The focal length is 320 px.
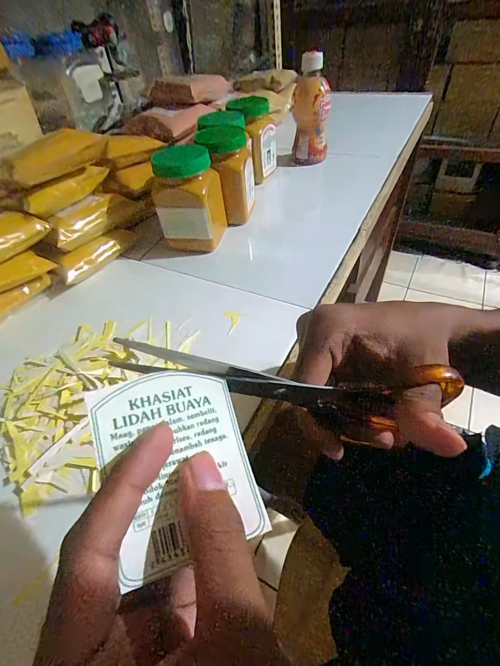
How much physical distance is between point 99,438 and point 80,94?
947mm

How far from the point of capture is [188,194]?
35.3 cm

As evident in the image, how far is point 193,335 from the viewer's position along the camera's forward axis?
0.307 m

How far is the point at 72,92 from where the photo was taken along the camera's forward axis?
2.471 ft

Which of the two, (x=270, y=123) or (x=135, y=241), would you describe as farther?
(x=270, y=123)

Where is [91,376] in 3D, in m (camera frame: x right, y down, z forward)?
(-0.137, 0.038, 0.280)

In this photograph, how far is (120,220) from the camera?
39.5 cm

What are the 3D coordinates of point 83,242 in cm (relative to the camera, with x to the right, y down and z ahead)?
(-18.9, -10.3, 36.6)

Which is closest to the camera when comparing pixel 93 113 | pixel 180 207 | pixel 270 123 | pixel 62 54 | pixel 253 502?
pixel 253 502

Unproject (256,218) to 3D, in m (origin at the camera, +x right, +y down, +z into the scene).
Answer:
(0.012, -0.209, 0.589)

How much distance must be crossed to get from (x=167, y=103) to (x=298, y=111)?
22.8 centimetres

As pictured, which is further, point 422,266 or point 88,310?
point 422,266

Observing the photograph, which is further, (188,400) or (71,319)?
(71,319)

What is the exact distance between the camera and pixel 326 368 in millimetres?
184

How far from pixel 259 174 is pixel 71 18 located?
0.693 meters

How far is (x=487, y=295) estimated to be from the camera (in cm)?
134.0

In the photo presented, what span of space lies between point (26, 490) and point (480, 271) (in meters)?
1.752

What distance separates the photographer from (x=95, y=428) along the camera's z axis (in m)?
0.123

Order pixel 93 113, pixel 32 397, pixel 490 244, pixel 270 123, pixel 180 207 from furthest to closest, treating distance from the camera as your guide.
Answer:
pixel 490 244 > pixel 93 113 > pixel 270 123 > pixel 180 207 > pixel 32 397

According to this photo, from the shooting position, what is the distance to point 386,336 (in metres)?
0.180

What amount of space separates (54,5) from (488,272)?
5.660ft

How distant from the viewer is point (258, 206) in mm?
574

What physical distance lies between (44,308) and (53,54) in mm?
696
